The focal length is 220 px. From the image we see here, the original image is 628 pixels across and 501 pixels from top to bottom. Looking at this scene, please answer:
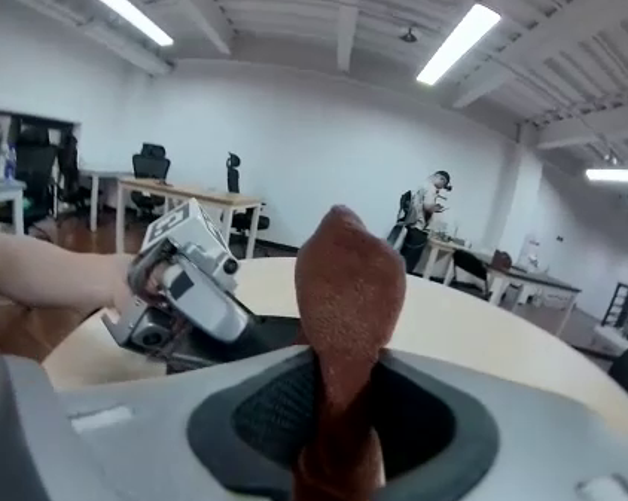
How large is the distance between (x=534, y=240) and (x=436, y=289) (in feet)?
13.79

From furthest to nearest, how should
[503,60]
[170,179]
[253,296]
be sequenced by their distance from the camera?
[170,179] > [503,60] > [253,296]

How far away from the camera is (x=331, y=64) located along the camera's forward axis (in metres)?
2.66

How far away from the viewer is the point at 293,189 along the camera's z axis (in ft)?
10.46

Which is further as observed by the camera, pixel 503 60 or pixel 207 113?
pixel 207 113

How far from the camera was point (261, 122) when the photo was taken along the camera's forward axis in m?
2.99

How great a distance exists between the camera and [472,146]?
9.153 ft

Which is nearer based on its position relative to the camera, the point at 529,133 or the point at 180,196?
the point at 180,196

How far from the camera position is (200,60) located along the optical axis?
109.86 inches

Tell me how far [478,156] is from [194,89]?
15.287 ft

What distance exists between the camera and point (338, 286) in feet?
0.31

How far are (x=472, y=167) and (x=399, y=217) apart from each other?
1.62m

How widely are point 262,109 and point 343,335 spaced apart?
11.866 feet

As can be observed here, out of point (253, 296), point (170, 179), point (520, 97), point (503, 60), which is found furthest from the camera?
point (170, 179)

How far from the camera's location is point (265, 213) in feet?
10.85

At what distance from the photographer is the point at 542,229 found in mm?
2933

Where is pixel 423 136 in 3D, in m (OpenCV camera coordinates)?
(1.588, -1.704, 2.842)

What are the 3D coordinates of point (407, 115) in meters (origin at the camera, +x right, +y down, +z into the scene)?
(1.320, -1.990, 2.783)

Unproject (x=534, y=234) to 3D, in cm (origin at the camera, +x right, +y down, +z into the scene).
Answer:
(399.2, -24.9, 295.2)

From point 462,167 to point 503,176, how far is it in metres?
0.86

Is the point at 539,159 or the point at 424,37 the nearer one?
the point at 424,37

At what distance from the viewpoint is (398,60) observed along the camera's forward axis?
7.824 ft

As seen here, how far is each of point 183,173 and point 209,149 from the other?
564mm
